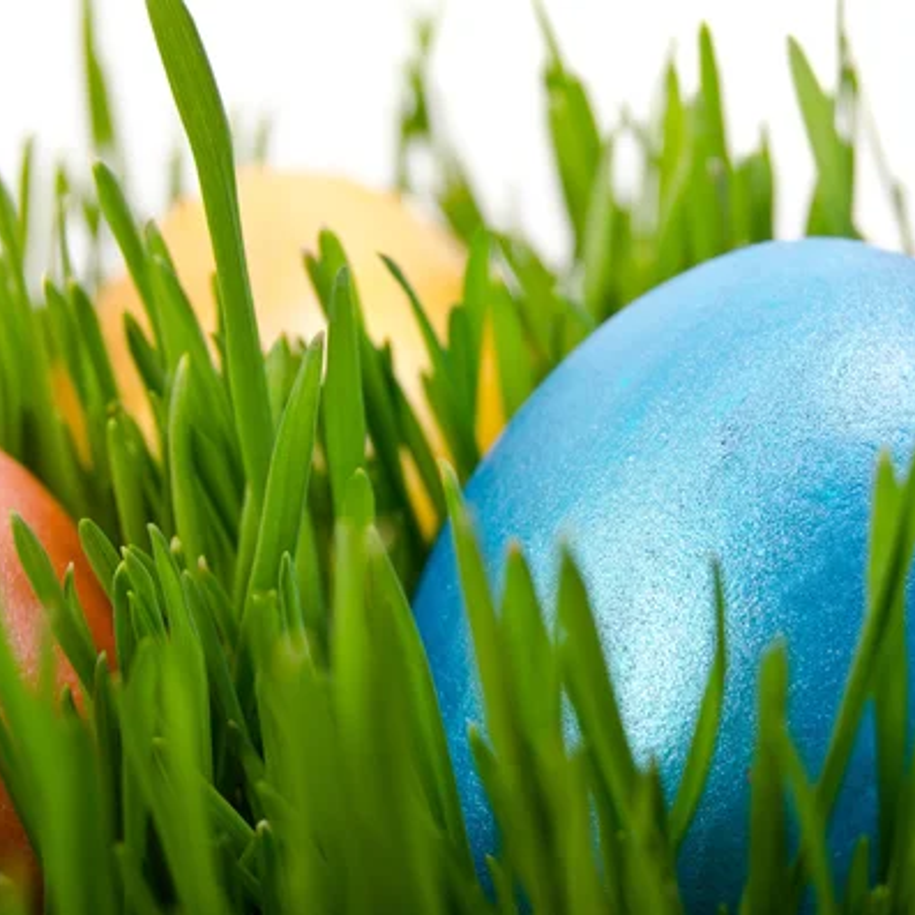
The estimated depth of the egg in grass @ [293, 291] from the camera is 27.6 cm.
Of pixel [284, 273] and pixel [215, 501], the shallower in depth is pixel [215, 501].
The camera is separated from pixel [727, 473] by 21.8 cm.
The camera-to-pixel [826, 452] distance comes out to 21.8 cm.
